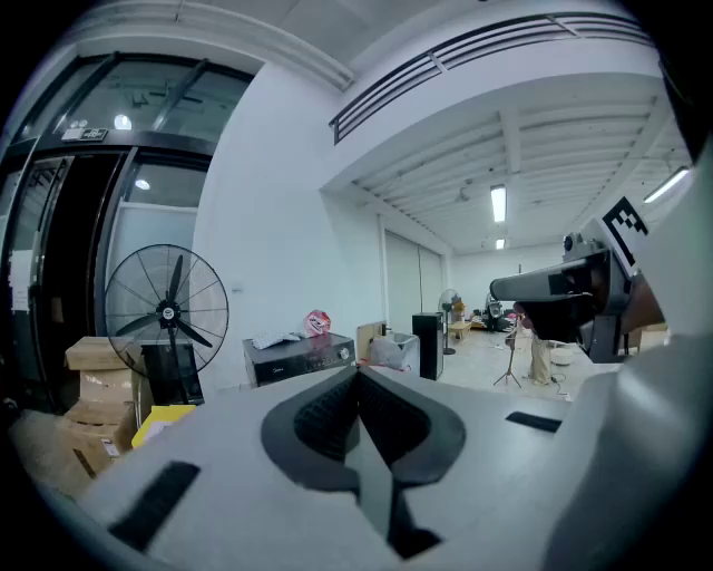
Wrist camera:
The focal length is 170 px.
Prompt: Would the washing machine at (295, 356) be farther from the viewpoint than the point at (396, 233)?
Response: no

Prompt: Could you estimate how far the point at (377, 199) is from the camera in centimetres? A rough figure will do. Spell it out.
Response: two hundred fifty-four centimetres

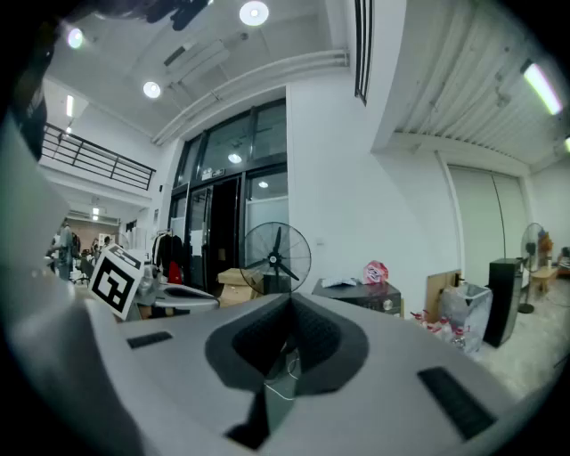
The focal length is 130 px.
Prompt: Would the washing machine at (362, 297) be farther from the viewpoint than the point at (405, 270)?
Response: no

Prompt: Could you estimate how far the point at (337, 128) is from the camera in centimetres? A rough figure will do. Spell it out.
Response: one hundred seventy-two centimetres

